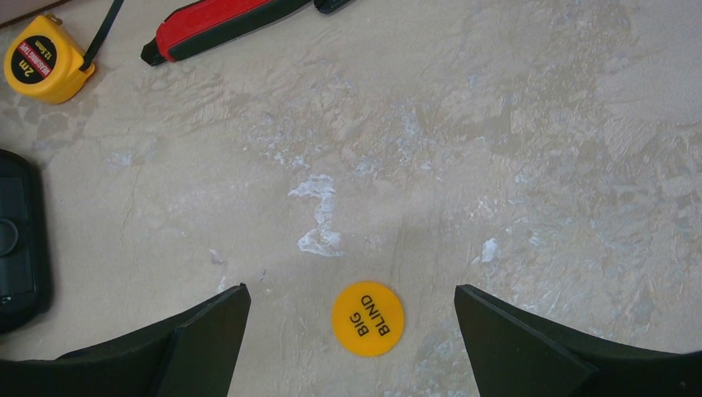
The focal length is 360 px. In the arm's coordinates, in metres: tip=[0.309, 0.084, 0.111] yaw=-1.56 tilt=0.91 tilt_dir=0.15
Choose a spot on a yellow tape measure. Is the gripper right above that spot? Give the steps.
Yellow tape measure: pixel (50, 66)
Where the gripper would land: (377, 279)
Offset right in the image ≈ -0.246 m
Offset up in the image ≈ 0.160 m
Image right, in the arm's axes = (cos(yaw), sin(yaw)) = (cos(-1.56), sin(-1.56)) = (0.011, -1.000)
Image up, in the arm's axes = (-sin(yaw), cos(yaw)) = (1.000, 0.011)
Move = offset right × image right + offset up × image up = -0.246 × (0.011, -1.000) + 0.160 × (1.000, 0.011) = (0.157, 0.248) m
Target = tip + move = (0.309, 0.084) + (0.157, 0.248) = (0.466, 0.332) m
Distance to move = √(0.157² + 0.248²) = 0.294 m
Lined up (within 0.02 m)? 0.294 ≥ 0.02, so no
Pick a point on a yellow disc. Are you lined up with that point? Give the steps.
Yellow disc: pixel (367, 310)
Where the gripper would land: (377, 279)
Offset right in the image ≈ -0.007 m
Offset up in the image ≈ -0.020 m
Image right, in the arm's axes = (cos(yaw), sin(yaw)) = (cos(-1.56), sin(-1.56)) = (0.011, -1.000)
Image up, in the arm's axes = (-sin(yaw), cos(yaw)) = (1.000, 0.011)
Move = offset right × image right + offset up × image up = -0.007 × (0.011, -1.000) + (-0.020) × (1.000, 0.011) = (-0.020, 0.007) m
Target = tip + move = (0.309, 0.084) + (-0.020, 0.007) = (0.289, 0.091) m
Distance to move = √((-0.020)² + 0.007²) = 0.021 m
Lined up (within 0.02 m)? 0.021 ≥ 0.02, so no
